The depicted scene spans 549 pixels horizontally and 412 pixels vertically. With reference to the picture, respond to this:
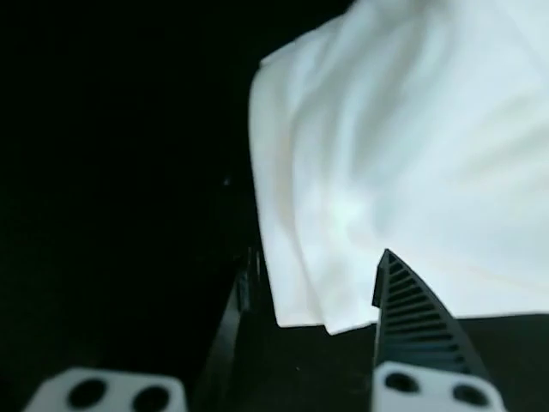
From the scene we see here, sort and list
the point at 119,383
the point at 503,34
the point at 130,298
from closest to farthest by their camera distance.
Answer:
the point at 119,383
the point at 503,34
the point at 130,298

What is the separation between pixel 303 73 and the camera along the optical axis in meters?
0.119

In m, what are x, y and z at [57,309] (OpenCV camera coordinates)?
(-0.098, 0.044, 0.167)

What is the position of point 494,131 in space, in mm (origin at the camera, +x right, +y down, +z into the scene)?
(68, -24, 126)

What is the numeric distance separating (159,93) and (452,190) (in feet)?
0.339

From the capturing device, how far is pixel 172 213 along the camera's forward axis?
14.3cm

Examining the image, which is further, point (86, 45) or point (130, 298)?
point (130, 298)

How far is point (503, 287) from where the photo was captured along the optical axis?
0.157m

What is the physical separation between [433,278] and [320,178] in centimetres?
6.5

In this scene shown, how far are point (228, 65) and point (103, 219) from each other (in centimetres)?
7.5

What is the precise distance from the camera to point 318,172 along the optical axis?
0.131 meters

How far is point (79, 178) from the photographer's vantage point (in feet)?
0.451

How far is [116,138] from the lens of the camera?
130mm

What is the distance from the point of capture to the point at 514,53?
0.376 feet

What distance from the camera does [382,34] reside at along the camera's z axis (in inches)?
4.46

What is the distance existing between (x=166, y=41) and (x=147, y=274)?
0.295ft

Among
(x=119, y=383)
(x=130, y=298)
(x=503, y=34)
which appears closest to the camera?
(x=119, y=383)

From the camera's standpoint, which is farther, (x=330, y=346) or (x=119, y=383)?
(x=330, y=346)

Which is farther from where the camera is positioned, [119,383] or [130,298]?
[130,298]

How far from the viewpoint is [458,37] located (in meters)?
0.111

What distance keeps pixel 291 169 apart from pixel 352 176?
0.021 m

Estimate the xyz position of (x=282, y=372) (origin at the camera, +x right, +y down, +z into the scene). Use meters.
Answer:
(-0.001, 0.080, 0.186)

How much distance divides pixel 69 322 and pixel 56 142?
85mm
